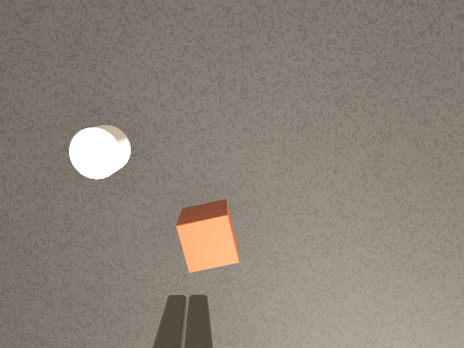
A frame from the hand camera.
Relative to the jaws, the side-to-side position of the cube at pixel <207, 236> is 9 mm right.
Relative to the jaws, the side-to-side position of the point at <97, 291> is 78 mm left.
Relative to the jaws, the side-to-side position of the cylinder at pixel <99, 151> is 59 mm left.
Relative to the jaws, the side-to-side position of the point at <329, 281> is 101 mm right.
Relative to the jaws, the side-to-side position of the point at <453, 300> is 196 mm right.
